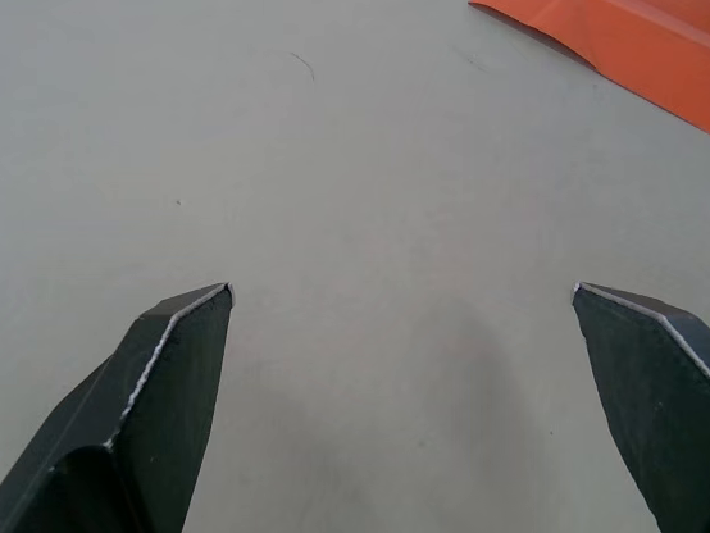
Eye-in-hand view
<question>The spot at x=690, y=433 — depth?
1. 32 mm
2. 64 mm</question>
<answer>2</answer>
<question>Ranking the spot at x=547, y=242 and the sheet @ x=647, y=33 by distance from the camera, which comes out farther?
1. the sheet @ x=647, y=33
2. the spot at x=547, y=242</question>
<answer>1</answer>
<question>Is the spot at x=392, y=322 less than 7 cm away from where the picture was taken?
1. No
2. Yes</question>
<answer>1</answer>
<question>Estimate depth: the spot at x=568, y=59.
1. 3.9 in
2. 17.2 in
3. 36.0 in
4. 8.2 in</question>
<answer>4</answer>
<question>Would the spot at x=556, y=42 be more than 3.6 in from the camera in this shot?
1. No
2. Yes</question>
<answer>2</answer>
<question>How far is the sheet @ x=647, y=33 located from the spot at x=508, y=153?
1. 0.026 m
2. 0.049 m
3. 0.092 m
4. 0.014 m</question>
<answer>3</answer>
